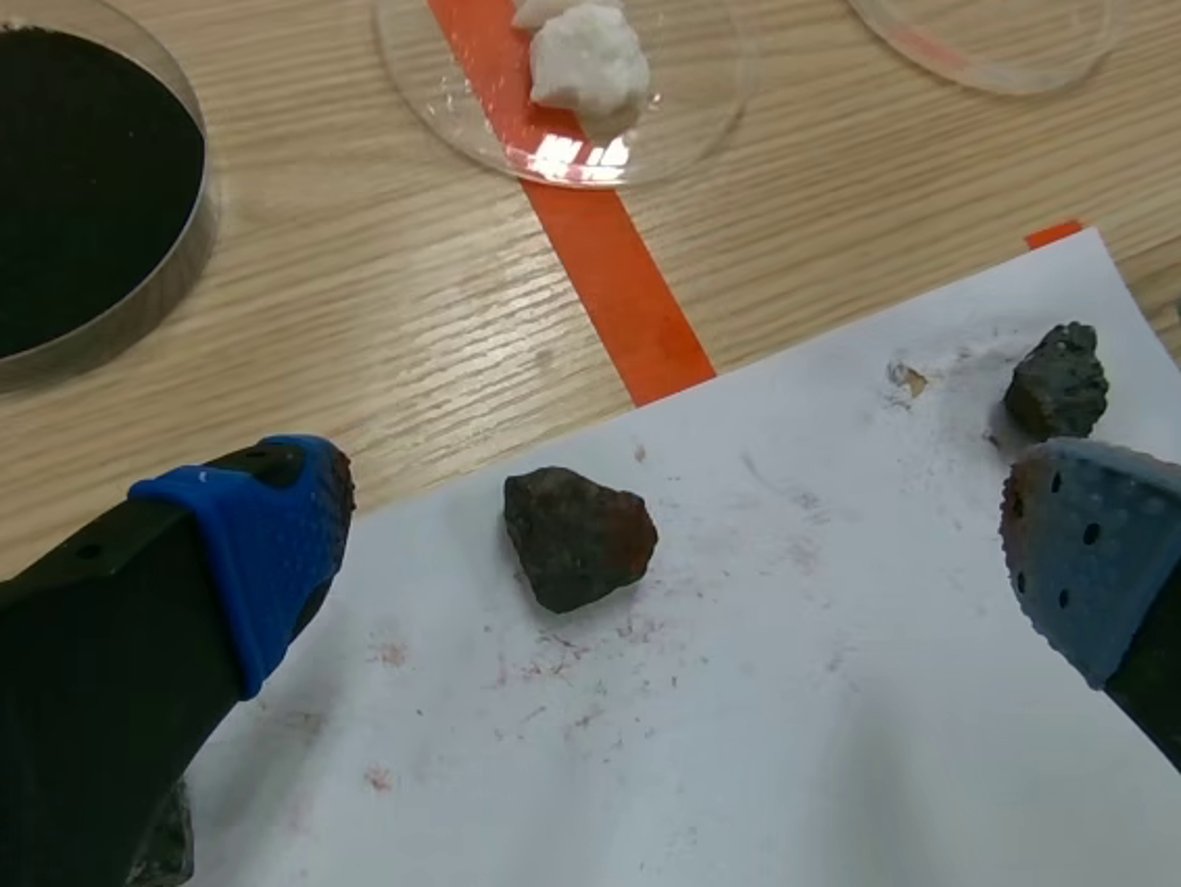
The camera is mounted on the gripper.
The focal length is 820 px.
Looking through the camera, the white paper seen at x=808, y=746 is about 0.153 m away.
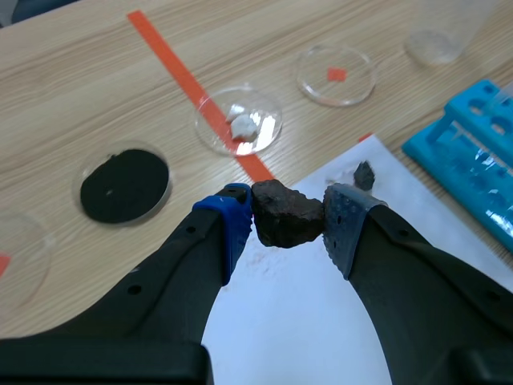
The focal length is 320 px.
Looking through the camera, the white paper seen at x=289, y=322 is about 0.246 m away.
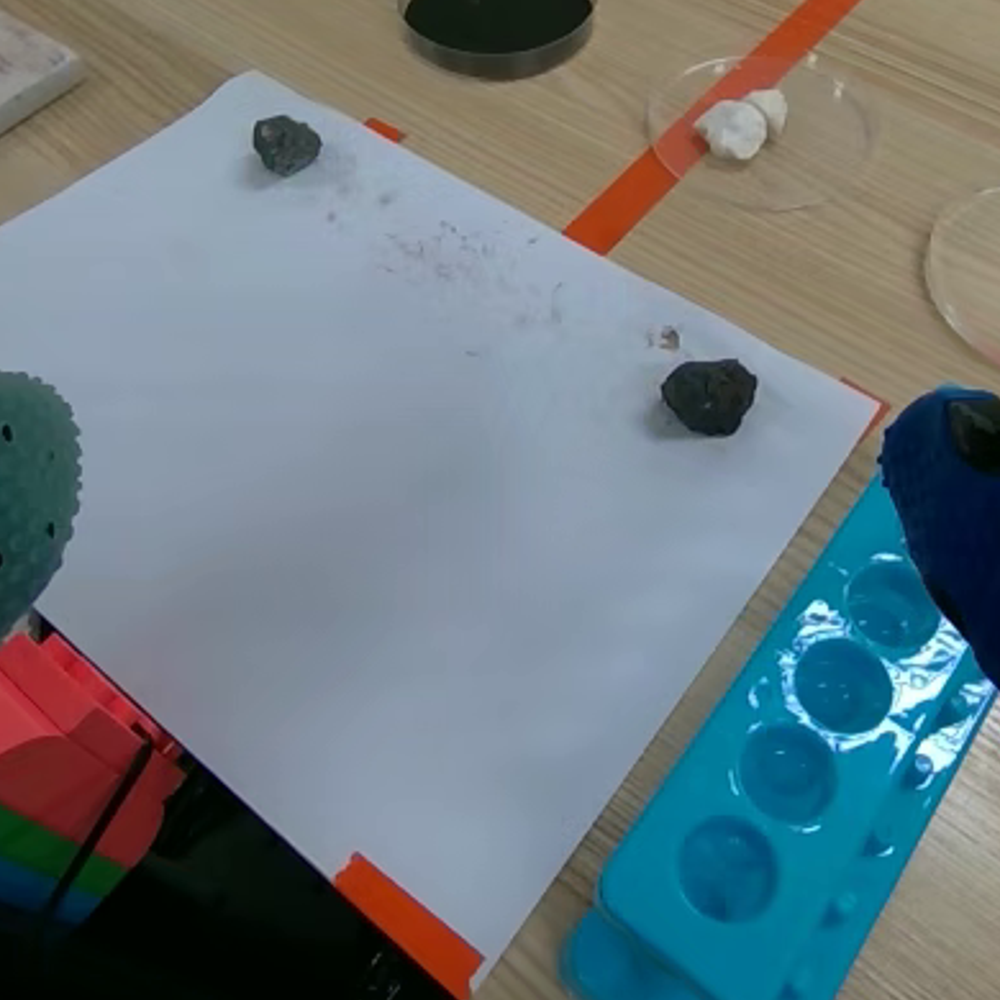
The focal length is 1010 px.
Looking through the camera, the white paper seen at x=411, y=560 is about 0.305 m away.
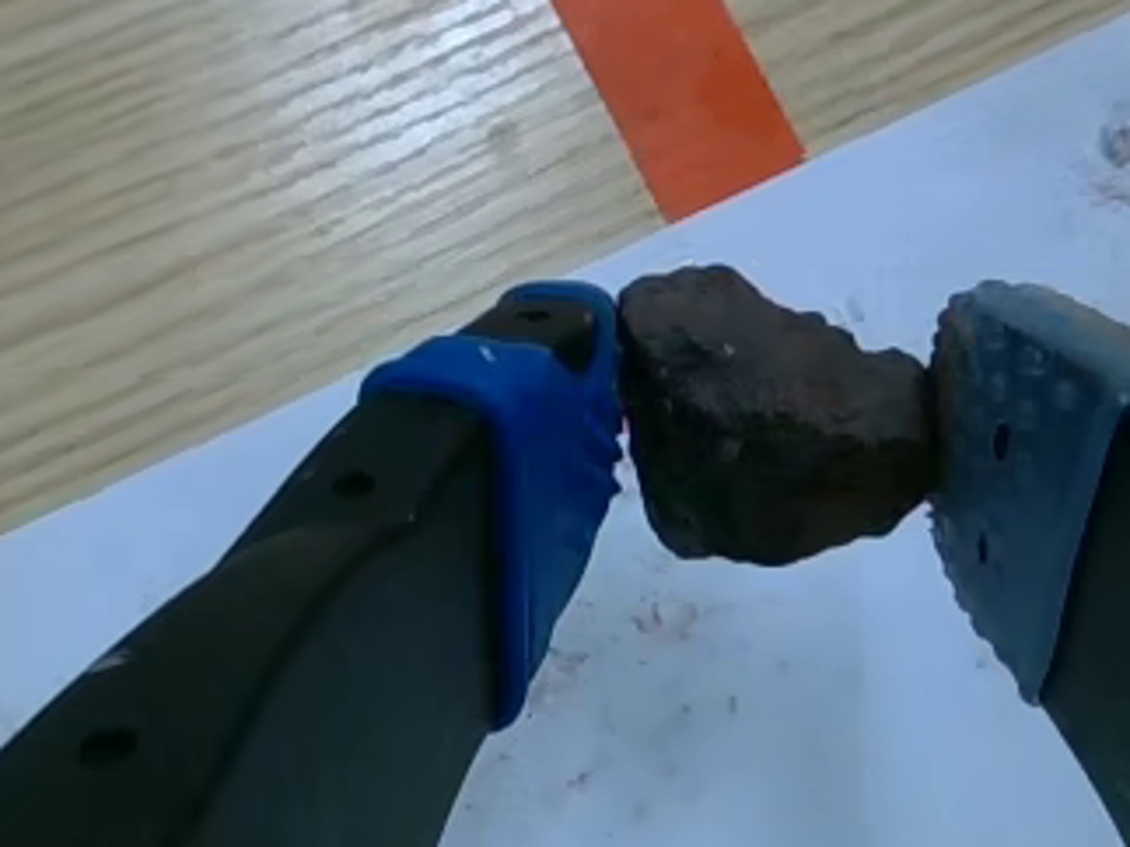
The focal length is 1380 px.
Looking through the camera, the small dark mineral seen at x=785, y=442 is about 0.131 m away.
